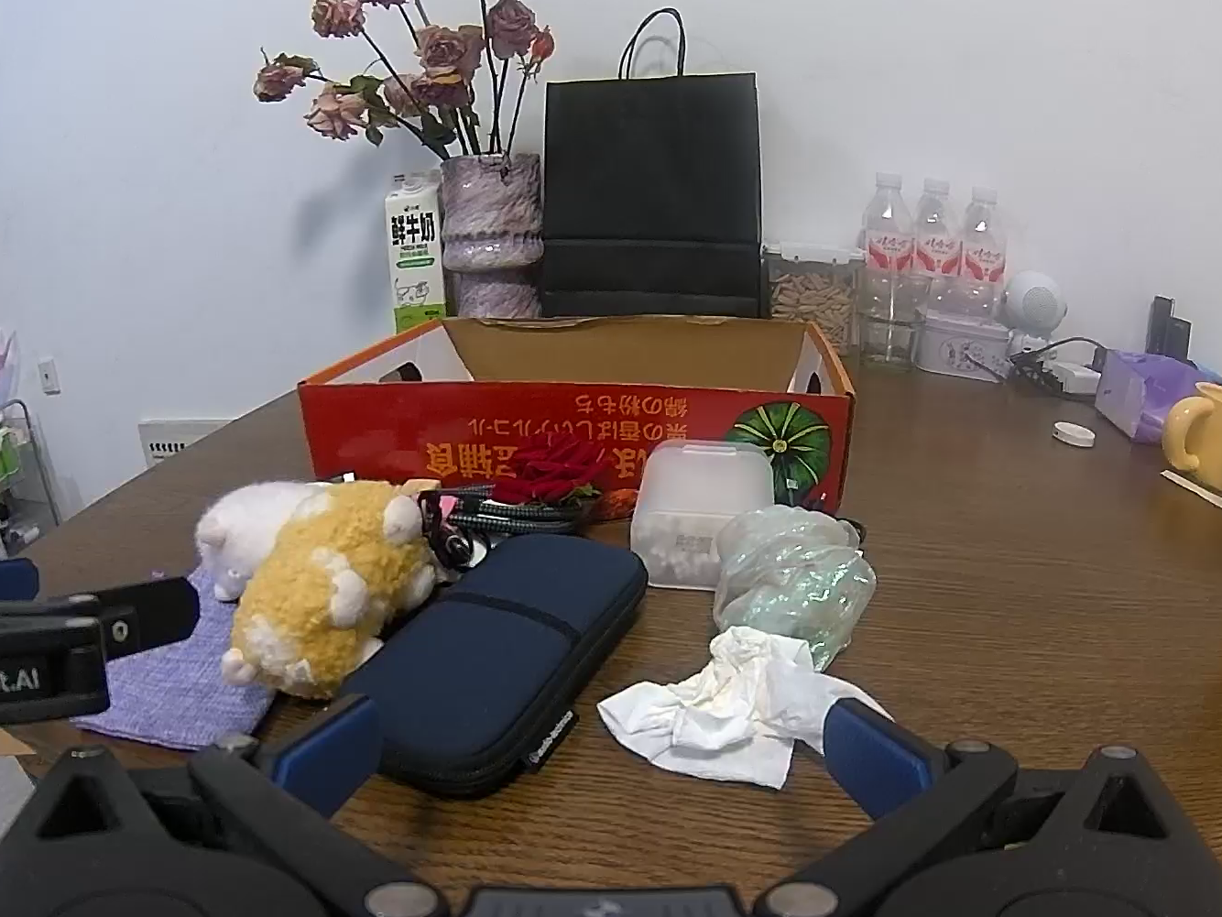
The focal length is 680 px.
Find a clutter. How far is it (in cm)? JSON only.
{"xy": [794, 567], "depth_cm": 23.5}
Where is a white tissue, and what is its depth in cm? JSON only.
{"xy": [733, 720], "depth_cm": 20.6}
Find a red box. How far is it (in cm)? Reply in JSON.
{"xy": [443, 402], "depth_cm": 36.9}
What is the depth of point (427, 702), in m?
0.20
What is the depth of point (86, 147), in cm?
92.0
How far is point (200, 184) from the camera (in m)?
0.92
